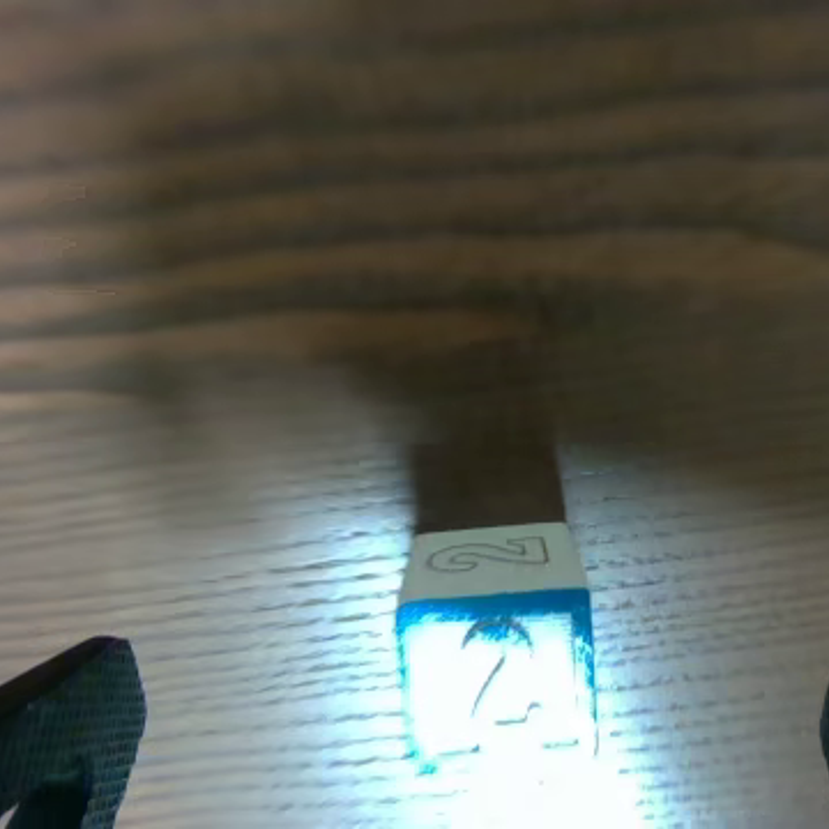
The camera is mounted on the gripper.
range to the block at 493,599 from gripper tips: 2 cm
